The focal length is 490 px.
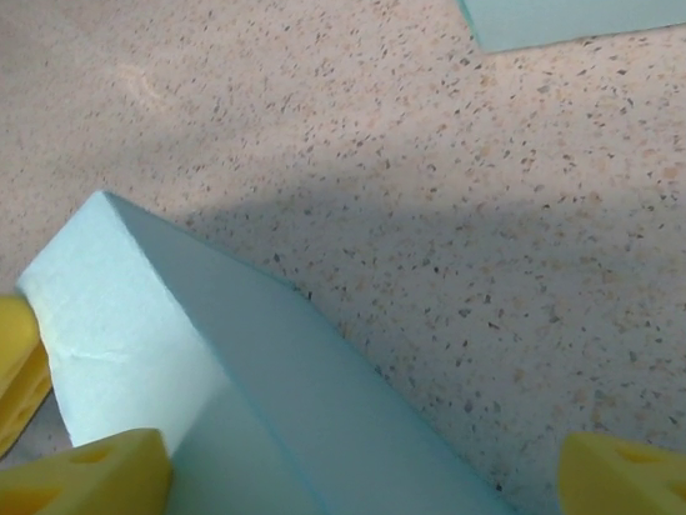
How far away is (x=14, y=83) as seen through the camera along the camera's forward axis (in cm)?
47.6

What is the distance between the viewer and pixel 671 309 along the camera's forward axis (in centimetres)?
14.8

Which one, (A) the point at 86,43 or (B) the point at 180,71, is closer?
(B) the point at 180,71

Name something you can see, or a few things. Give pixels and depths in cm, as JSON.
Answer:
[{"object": "box", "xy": [268, 396], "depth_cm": 10.0}]

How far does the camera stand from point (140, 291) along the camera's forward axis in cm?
11.5

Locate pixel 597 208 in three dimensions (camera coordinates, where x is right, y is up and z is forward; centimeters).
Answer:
(9.0, 1.7, 16.9)

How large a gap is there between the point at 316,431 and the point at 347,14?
235 millimetres

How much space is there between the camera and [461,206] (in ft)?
0.644

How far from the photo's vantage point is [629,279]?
0.515 feet

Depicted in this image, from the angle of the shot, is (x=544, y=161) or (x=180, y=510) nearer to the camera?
(x=180, y=510)

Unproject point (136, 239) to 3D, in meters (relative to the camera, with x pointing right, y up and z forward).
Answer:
(-0.053, 0.005, 0.126)

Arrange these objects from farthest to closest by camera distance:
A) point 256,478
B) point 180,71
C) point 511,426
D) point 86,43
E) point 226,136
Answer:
point 86,43
point 180,71
point 226,136
point 511,426
point 256,478

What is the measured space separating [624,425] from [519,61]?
0.480ft

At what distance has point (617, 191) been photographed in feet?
0.550

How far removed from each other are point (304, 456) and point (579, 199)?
13.7 cm

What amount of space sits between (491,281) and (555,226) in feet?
0.098

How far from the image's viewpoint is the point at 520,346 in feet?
0.550

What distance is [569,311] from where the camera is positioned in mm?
163
